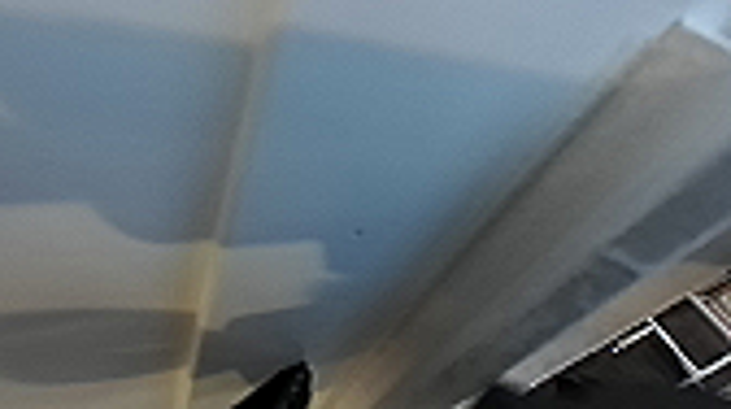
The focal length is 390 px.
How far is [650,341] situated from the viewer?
170.5cm

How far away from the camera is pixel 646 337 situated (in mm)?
1702

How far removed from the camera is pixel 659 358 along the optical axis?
1676mm

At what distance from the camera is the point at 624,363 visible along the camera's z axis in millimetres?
1648

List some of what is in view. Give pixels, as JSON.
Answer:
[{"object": "white door panel", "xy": [358, 154]}]
